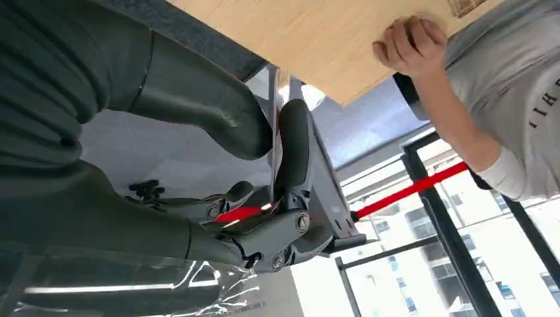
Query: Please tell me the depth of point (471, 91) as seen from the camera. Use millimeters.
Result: 782 millimeters
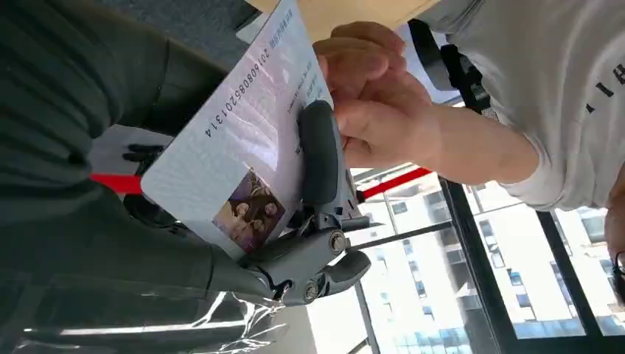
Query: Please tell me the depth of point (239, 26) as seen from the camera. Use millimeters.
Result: 1441 millimeters
